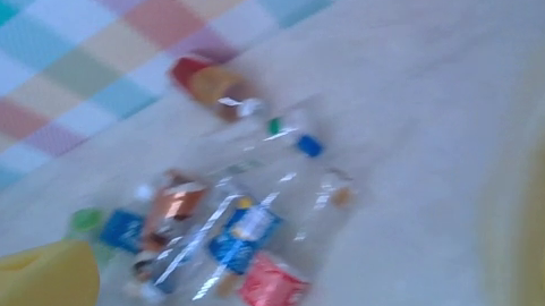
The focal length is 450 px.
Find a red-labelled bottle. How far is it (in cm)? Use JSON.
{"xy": [222, 91], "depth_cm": 60.8}
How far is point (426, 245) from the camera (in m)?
0.441
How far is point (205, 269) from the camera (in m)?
0.529
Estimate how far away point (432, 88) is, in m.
0.523
